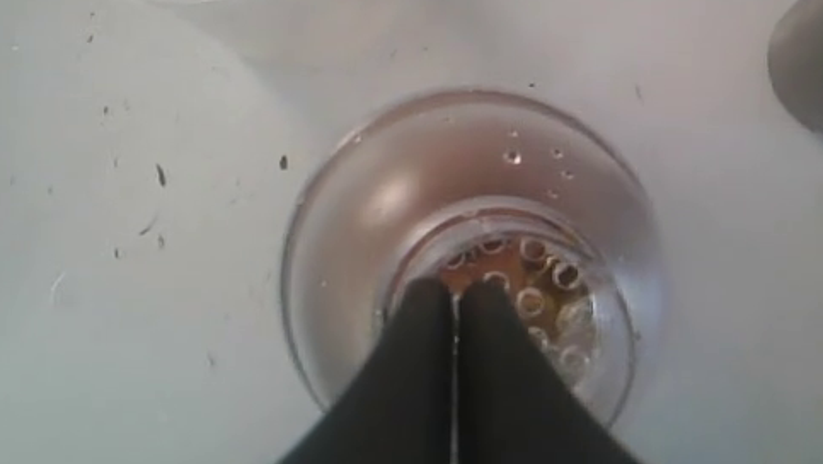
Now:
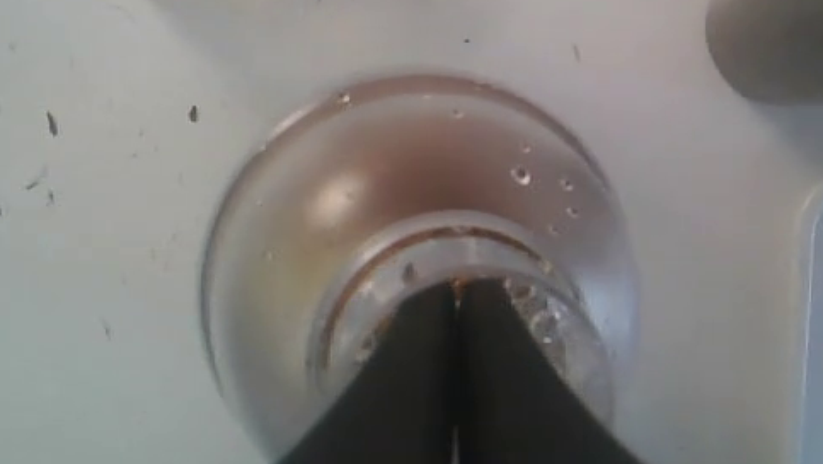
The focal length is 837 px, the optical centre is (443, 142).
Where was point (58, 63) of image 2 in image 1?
[165, 121]
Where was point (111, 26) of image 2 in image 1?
[210, 86]
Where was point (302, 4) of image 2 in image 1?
[377, 58]
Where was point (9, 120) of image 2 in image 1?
[124, 173]
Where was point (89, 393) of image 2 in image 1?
[195, 419]
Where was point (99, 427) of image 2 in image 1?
[205, 451]
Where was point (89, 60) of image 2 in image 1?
[191, 117]
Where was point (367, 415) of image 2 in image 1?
on the gripper
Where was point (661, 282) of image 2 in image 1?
[731, 313]
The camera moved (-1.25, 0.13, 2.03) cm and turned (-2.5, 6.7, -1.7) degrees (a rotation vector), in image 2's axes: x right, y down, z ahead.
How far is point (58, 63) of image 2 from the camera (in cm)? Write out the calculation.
Match in image 1: (165, 121)
Lens distortion: small
Without the rotation = (165, 121) rotated by (2.5, -6.7, 1.7) degrees = (52, 72)
Shift in y = 72 - 63 = 9 px, too small to triangulate
Depth by eye: about 31.5 cm
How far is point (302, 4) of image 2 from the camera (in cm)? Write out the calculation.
Match in image 1: (377, 58)
Lens distortion: small
Without the rotation = (377, 58) rotated by (2.5, -6.7, 1.7) degrees = (280, 16)
Shift in x = 280 - 302 = -22 px
Pixels from centre = 280 - 443 = -163 px
Depth = (focal length * move right - pixels from centre * move ahead) / shift = (837 * (-1.25) - (-163) * 2.03) / (-22) = (-1046.25 - (-330.89)) / (-22) = -715.36 / (-22) = 32.5 cm
